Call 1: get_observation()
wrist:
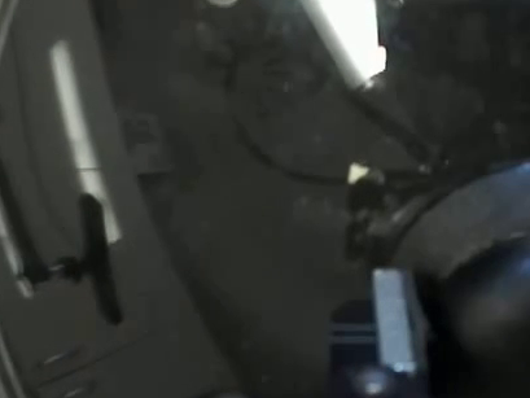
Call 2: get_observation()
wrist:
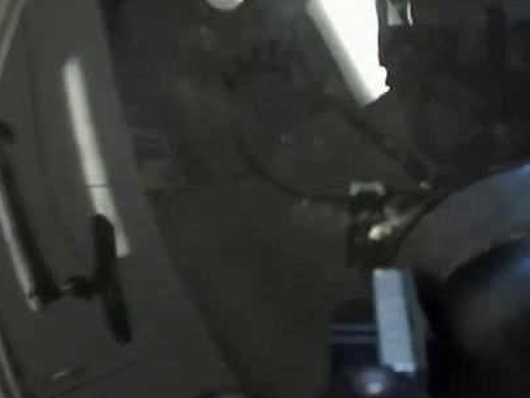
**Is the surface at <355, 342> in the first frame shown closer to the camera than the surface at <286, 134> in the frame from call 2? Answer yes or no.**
Yes

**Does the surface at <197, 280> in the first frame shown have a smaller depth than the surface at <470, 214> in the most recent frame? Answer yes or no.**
No

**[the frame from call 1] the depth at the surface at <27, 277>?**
21.3 centimetres

